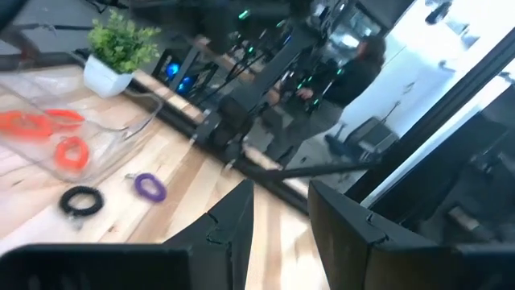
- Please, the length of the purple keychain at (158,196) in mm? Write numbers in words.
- Sixty-three millimetres.
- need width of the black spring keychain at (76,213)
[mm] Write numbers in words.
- Forty-seven millimetres.
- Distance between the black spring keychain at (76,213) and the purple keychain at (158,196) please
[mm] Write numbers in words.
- One hundred twenty-five millimetres.
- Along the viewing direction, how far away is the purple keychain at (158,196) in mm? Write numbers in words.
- Four hundred thirty-three millimetres.
